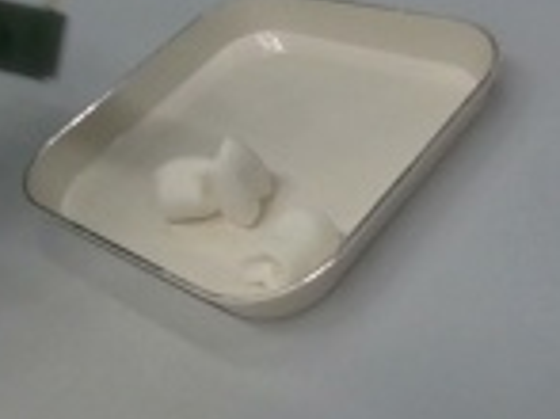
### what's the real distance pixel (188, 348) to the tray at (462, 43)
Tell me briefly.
Around 6.1 inches, point to point.

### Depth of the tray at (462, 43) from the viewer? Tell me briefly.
The depth is 12.4 inches.

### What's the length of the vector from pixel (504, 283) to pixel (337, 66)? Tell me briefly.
roughly 5.4 inches

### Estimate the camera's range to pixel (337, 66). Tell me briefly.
Roughly 13.8 inches.

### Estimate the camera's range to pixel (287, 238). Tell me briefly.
It's about 10.9 inches away.

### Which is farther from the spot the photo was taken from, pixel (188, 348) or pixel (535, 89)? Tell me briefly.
Farther: pixel (535, 89)

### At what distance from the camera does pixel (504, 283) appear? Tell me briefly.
It's about 9.7 inches away.

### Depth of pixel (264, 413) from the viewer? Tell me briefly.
The depth is 9.4 inches.

